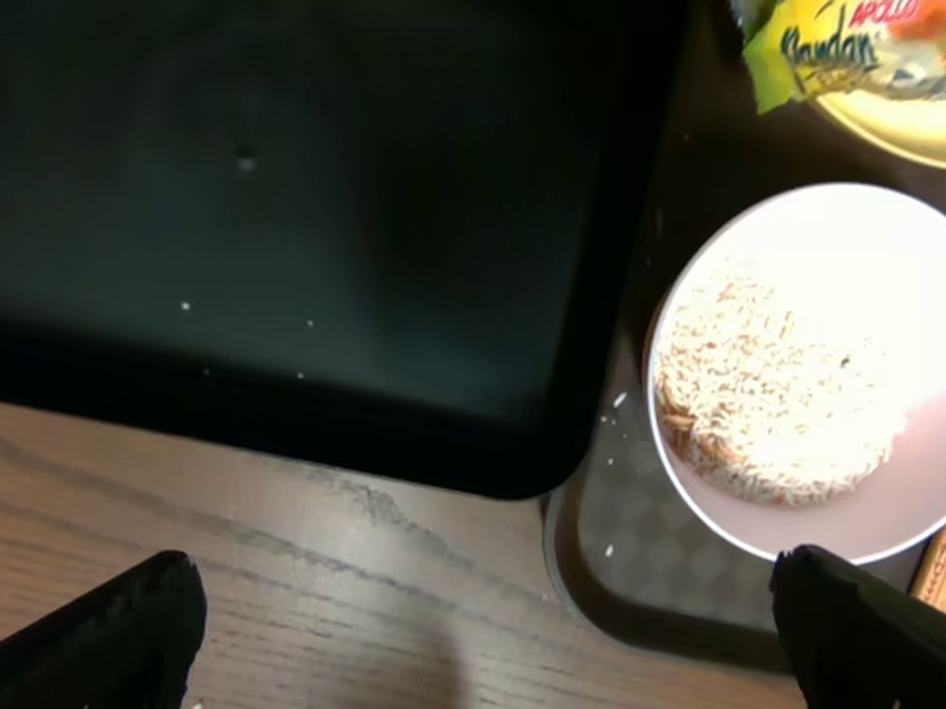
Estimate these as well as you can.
Operator: The black tray near (249,223) relative to the end effector axis, up/down, as seen from the wrist camera?
Robot: Up by 1.4 centimetres.
Operator: The bowl near (897,272) sideways from the fingers: how far?
[A] left by 14.2 centimetres
[B] right by 14.2 centimetres
Robot: [B]
Operator: To grab the black tray near (249,223), do I steer left or right?
[A] left
[B] right
Robot: [A]
Operator: Going 30 centimetres along the direction the fingers point: short of the bowl near (897,272) still?
[A] Yes
[B] No
Robot: [B]
